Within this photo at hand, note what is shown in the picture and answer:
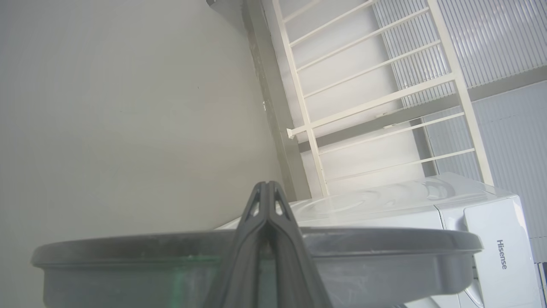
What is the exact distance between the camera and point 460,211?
33.0 centimetres

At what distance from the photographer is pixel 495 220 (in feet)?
1.017

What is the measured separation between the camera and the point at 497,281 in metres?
0.314

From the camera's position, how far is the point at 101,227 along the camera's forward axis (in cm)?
45.5

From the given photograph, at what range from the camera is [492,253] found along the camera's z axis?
313 mm
